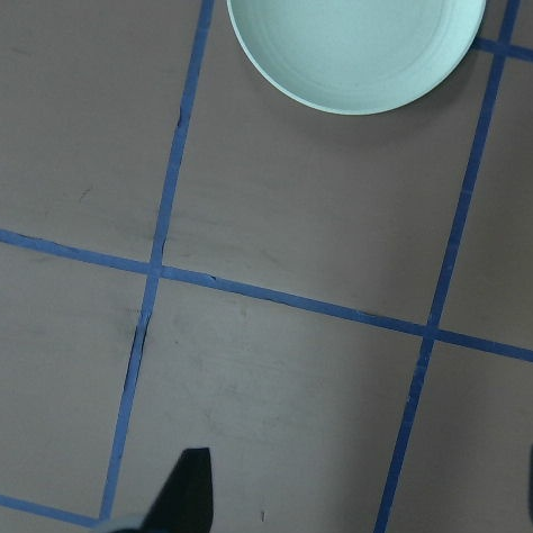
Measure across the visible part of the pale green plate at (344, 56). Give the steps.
Physical size ≈ 16.4 cm
Edges: (249, 57), (462, 57)
Size in pixels = 462 - 249 = 213 px
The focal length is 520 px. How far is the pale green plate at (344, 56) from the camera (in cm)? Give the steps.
Depth = focal length · physical size / size in pixels = 520 · 16.4 / 213 = 40.0 cm
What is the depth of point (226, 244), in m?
0.441
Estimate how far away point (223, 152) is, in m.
0.434
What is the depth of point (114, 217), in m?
0.442
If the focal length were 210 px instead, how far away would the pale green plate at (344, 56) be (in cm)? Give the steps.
Depth = focal length · physical size / size in pixels = 210 · 16.4 / 213 = 16.2 cm
